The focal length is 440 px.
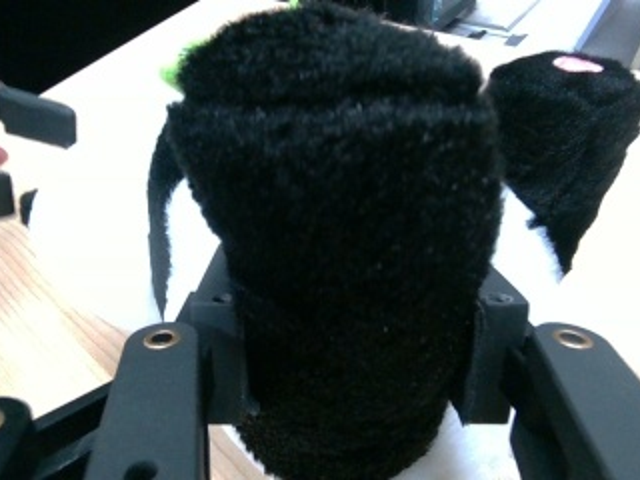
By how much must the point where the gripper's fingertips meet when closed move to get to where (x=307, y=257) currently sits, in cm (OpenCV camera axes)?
(-0.7, -0.4, -5.1)

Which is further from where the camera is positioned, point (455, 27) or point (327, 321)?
point (455, 27)

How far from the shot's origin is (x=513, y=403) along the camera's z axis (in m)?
0.074

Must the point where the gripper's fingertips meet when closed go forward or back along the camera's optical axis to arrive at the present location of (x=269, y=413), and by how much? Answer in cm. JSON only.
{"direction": "back", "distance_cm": 3.0}

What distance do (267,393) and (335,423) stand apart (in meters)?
0.014

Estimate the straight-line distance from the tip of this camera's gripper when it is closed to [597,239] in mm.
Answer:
201

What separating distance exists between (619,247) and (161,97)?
38.7cm

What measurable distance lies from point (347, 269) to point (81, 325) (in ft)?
0.826

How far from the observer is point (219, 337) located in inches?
2.89

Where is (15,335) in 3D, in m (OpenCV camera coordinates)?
(-0.189, 0.059, 0.262)

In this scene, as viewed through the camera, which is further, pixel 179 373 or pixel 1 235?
pixel 1 235

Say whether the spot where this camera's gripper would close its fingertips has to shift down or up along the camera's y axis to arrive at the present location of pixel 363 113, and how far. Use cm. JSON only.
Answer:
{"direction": "up", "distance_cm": 2.2}

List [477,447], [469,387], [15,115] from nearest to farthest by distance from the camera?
[469,387] → [477,447] → [15,115]

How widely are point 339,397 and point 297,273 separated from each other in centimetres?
2.7

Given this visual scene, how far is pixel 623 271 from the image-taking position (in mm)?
232

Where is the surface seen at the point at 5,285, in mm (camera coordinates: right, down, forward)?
(-217, 31, 290)

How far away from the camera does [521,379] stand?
0.236ft

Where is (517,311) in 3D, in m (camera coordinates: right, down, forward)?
(0.033, 0.012, 0.074)

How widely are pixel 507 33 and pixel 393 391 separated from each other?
1.819m

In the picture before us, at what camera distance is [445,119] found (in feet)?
0.178

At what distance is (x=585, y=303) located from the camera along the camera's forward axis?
223mm

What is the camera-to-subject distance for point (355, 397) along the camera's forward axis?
7.7 cm

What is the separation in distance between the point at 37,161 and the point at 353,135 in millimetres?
420

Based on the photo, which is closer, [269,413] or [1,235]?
[269,413]

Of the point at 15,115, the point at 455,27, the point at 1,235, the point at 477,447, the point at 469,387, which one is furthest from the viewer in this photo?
the point at 455,27

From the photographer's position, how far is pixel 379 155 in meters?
0.054

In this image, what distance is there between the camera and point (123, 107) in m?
0.414
